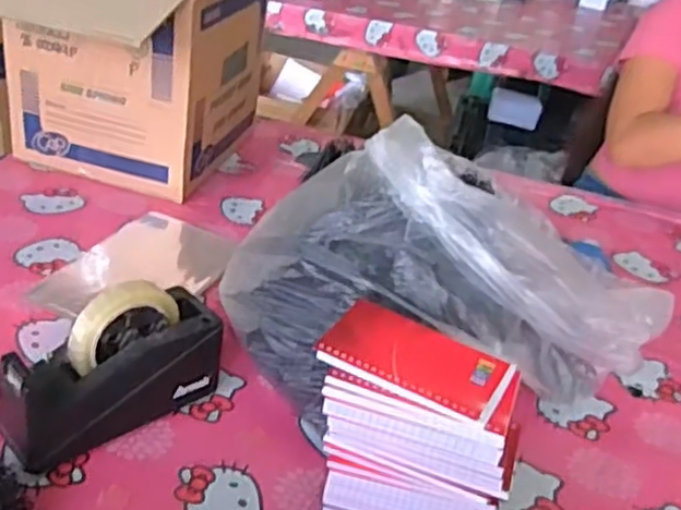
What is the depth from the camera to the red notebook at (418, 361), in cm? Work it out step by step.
Edges: (331, 327), (515, 408)
Real size across the line of sight: about 15.4 cm
Size in pixels = sqrt((515 - 331)^2 + (408 - 327)^2) = 201 px
Focal length: about 770 px
Distance from the camera = focal length * real size / size in pixels = 770 * 15.4 / 201 = 59.0 cm
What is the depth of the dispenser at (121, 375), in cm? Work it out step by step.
Edges: (0, 427), (221, 320)
Real size across the line of sight: about 22.9 cm
Size in pixels = sqrt((221 - 0)^2 + (427 - 320)^2) = 246 px
Distance from the camera = focal length * real size / size in pixels = 770 * 22.9 / 246 = 71.7 cm
